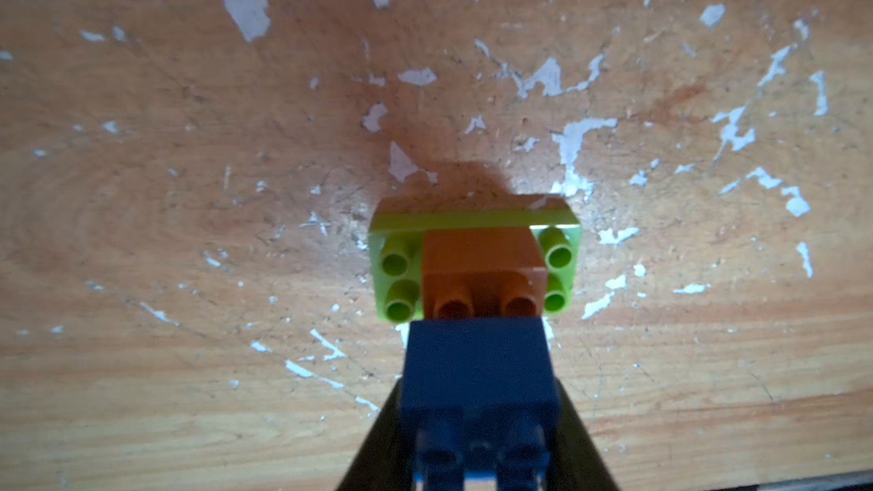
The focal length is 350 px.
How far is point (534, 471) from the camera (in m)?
0.063
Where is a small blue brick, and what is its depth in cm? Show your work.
Pixel: (477, 393)
Opposite edges: (399, 412), (559, 406)
Apparent span = sqrt((559 - 399)^2 + (412 - 406)^2) = 160 px
Real span: about 3.0 cm
Distance = focal length * real span / apparent span = 350 * 3.0 / 160 = 6.6 cm
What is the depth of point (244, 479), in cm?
15.1
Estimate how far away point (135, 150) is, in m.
0.092
